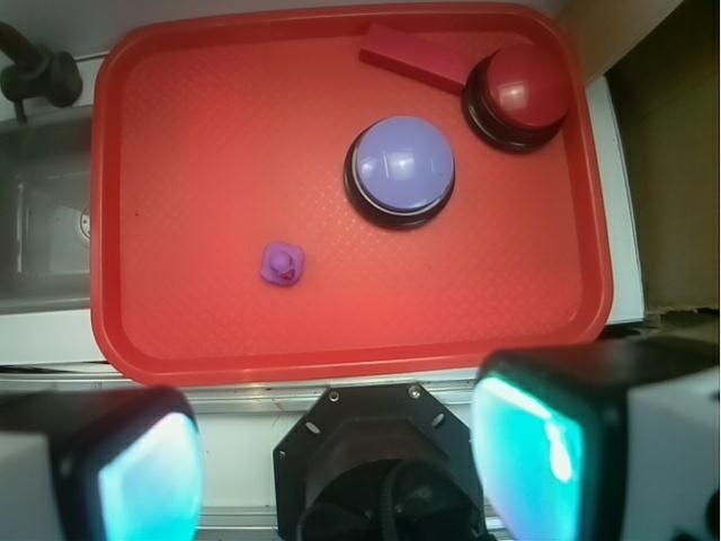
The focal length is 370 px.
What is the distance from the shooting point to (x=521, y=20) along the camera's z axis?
0.961 feet

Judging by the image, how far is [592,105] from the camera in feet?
1.017

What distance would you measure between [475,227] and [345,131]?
131mm

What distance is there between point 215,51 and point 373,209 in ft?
0.637

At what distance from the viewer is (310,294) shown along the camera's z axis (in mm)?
290

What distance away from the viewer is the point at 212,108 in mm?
301

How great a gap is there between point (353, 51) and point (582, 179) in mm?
217

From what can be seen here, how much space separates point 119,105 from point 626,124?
1.440 feet

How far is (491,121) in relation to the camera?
285 millimetres

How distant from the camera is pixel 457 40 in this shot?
303 mm

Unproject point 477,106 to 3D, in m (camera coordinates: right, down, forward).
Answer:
(0.107, -0.134, 0.289)

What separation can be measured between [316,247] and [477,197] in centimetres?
13.6

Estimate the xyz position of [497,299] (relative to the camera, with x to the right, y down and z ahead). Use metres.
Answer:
(0.122, 0.018, 0.291)

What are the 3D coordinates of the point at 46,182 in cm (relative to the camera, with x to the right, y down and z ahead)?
(-26.0, -8.3, 30.7)

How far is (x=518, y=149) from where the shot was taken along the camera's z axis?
0.966ft

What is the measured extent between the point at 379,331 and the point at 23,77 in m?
0.362

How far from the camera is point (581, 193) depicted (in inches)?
11.45

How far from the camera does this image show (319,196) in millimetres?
296
